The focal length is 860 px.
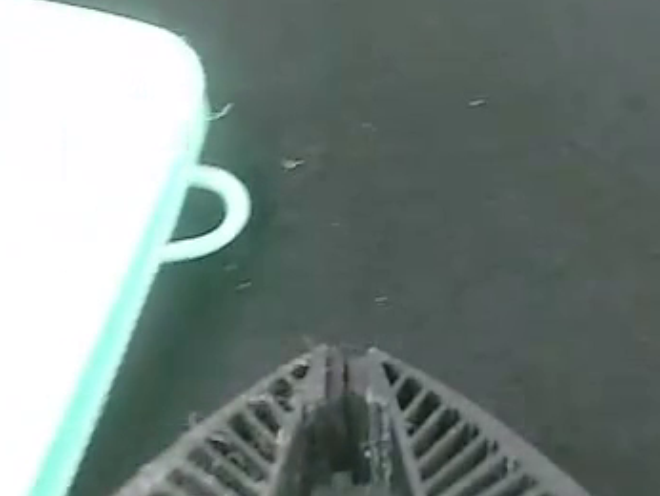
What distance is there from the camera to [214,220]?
25.3cm

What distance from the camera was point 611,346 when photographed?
22.2 centimetres

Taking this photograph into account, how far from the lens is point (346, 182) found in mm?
260

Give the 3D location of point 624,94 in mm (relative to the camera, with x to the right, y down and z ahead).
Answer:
(99, -52, 284)

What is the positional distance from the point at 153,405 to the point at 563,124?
6.03 inches

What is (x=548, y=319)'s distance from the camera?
8.95 inches

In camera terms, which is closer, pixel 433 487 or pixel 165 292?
pixel 433 487

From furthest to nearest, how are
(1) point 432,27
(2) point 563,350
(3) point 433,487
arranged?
(1) point 432,27 > (2) point 563,350 > (3) point 433,487

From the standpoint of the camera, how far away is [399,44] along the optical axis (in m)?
0.302

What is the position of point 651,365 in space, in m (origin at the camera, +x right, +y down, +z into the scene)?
(0.083, 0.031, 0.218)

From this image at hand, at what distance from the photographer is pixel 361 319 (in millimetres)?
230

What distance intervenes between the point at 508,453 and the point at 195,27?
0.238 meters

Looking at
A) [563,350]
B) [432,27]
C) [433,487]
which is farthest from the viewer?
[432,27]

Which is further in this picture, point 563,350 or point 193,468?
point 563,350

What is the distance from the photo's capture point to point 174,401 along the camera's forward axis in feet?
0.710

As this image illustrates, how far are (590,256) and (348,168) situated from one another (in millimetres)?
77

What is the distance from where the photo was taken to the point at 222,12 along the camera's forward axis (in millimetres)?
314

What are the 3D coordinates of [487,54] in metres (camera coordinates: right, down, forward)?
(0.054, -0.067, 0.298)

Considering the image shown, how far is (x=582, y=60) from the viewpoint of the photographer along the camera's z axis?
29.6cm

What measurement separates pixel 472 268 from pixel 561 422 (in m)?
0.051

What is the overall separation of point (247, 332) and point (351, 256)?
3.7 cm

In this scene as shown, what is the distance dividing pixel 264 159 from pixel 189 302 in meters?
0.055

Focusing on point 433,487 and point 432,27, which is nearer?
point 433,487
